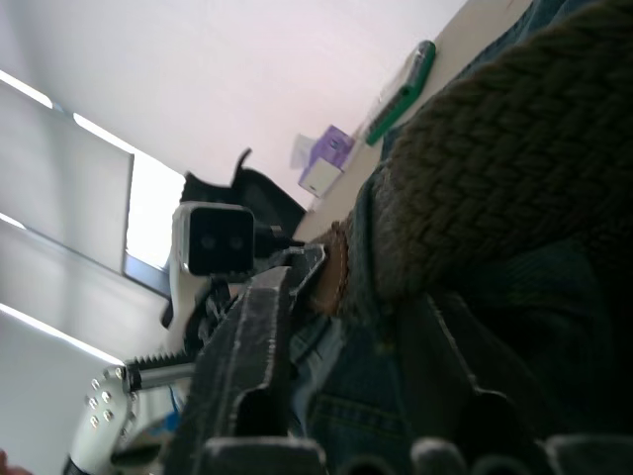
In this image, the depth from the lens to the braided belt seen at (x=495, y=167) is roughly 6.6 cm.
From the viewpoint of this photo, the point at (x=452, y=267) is 7.2 cm away.
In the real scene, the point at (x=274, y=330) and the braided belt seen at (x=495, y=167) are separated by 4.7 cm, point to point.
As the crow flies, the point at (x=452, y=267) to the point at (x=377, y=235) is 1.6 cm.
